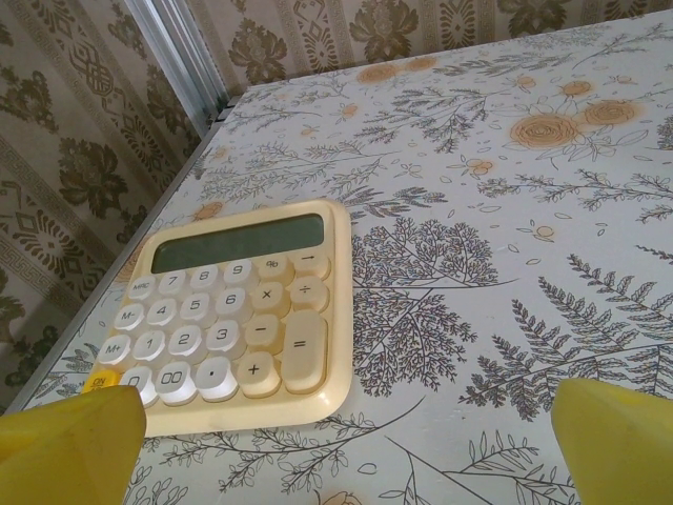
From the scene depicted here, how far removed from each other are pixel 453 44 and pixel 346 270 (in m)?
0.32

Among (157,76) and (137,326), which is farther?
(157,76)

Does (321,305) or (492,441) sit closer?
(492,441)

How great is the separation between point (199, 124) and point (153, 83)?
0.07 meters

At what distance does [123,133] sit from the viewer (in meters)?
0.38

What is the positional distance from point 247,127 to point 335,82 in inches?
3.85

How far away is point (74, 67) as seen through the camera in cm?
33.9

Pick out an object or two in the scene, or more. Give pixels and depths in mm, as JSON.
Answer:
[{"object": "yellow calculator", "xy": [237, 317], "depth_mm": 188}]

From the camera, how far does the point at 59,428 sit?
71 millimetres

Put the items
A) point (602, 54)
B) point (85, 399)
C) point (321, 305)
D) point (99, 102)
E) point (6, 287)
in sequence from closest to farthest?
point (85, 399)
point (321, 305)
point (6, 287)
point (602, 54)
point (99, 102)

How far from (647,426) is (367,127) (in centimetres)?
28.7

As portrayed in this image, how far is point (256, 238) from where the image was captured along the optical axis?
0.23m

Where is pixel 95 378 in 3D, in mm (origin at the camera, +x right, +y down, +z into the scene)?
(-110, 56, 182)

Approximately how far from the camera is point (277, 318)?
18.0 centimetres

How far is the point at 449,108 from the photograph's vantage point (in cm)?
31.2

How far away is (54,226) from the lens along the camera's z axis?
0.32 m

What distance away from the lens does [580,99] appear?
276 millimetres

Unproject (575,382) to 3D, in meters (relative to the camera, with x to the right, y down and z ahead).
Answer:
(0.050, 0.027, 0.086)
